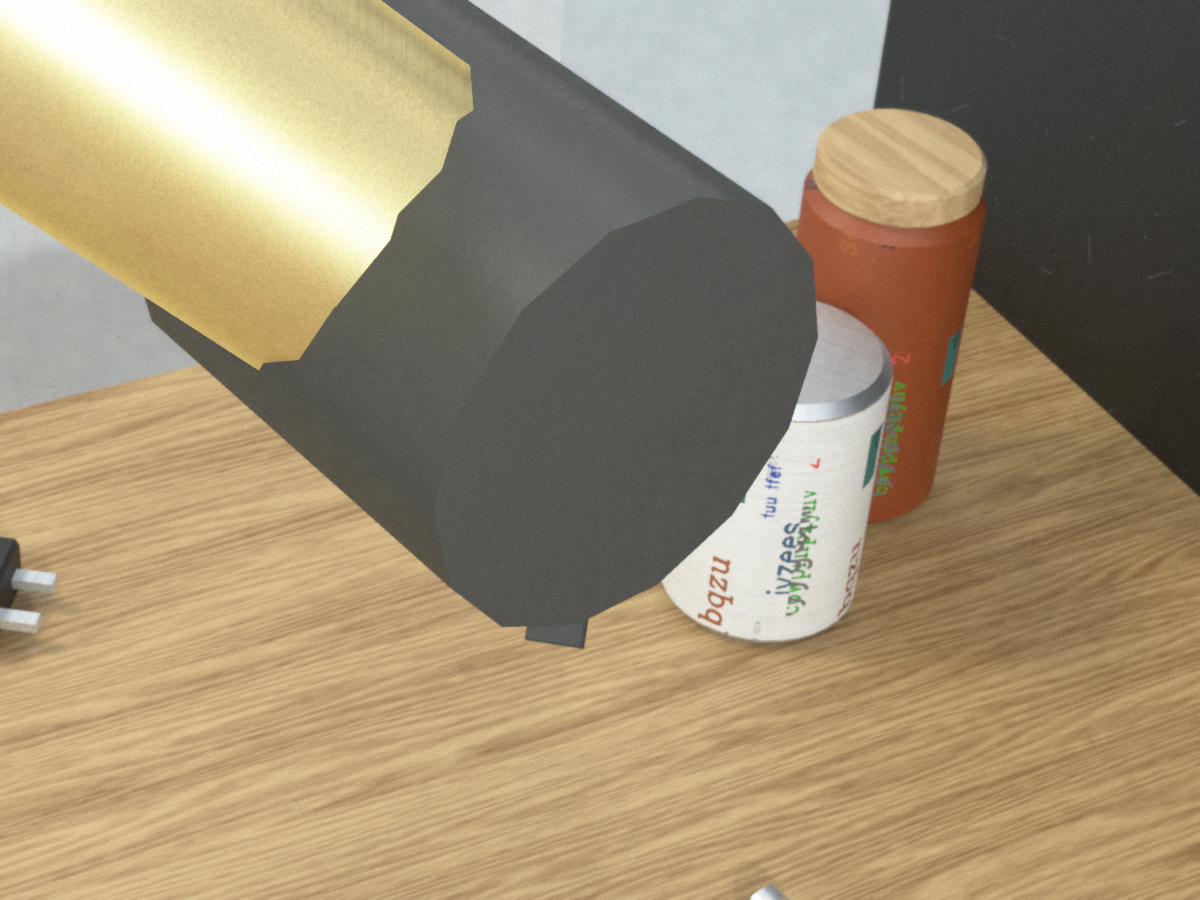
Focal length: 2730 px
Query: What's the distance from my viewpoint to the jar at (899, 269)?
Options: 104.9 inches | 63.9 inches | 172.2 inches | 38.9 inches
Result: 38.9 inches
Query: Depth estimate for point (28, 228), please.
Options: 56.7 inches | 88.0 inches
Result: 56.7 inches
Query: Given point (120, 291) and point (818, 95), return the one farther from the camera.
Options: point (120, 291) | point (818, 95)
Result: point (818, 95)
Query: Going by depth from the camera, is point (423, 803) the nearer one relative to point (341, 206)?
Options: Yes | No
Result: No
